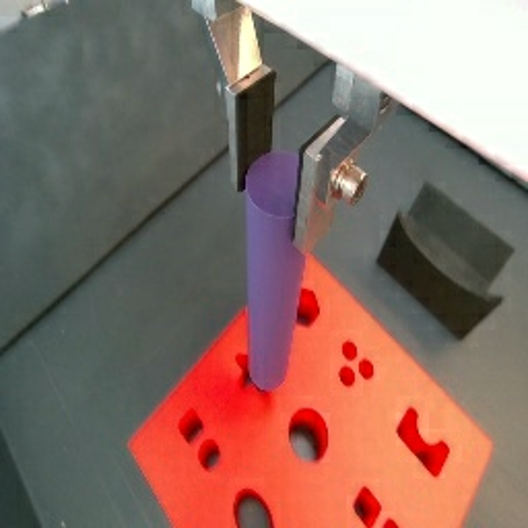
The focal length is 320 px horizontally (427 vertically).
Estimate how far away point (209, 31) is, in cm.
12.3
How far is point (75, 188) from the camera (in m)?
0.383
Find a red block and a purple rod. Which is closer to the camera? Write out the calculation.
Red block: pixel (390, 446), depth ≈ 27.9 cm
Purple rod: pixel (275, 267), depth ≈ 16.5 cm
Comparison: 16.5 < 27.9
Closer: purple rod
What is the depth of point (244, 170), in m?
0.155
